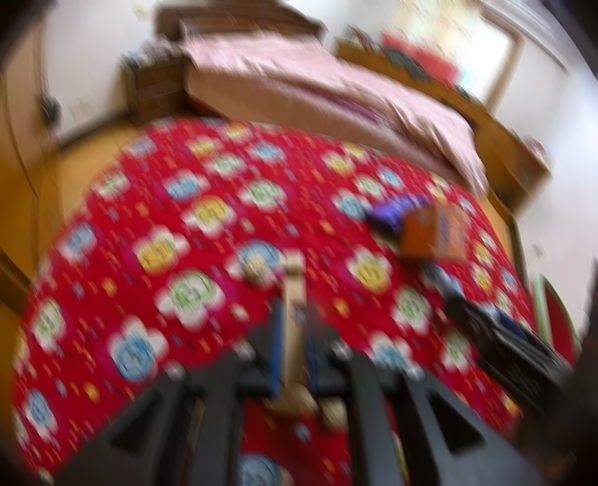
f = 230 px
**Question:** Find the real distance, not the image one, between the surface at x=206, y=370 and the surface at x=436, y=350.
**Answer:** 15.9 cm

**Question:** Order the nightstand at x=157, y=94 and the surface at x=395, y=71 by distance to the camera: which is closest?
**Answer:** the nightstand at x=157, y=94

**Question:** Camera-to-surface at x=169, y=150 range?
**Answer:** 21.7 cm

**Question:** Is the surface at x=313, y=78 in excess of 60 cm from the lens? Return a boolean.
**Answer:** true

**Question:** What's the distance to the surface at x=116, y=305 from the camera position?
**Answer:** 11.1 cm

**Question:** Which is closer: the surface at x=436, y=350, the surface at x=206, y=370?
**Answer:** the surface at x=206, y=370

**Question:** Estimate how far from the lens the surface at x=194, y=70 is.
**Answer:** 105.1 cm

